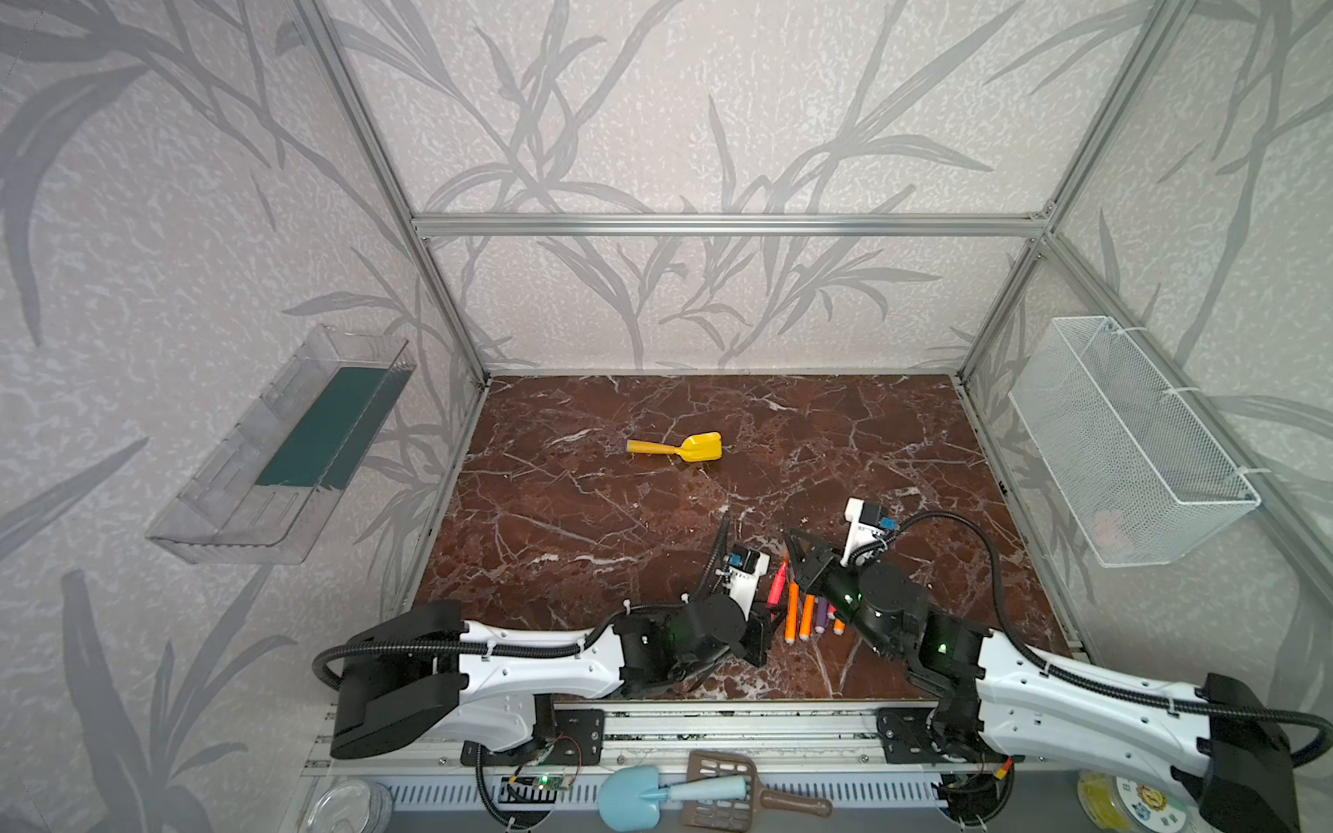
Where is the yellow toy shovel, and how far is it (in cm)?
(701, 446), 109.9 cm
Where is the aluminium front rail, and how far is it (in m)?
(915, 736), 0.746 m
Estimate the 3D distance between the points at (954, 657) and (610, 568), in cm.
57.5
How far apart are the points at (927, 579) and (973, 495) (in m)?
0.23
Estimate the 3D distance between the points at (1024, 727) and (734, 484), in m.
0.59
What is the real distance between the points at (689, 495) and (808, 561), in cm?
37.2
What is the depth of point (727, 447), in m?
1.10
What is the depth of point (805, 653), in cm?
83.2
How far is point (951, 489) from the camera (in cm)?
103.5
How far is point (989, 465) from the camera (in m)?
1.09
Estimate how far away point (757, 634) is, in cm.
65.4
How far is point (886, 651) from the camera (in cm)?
61.1
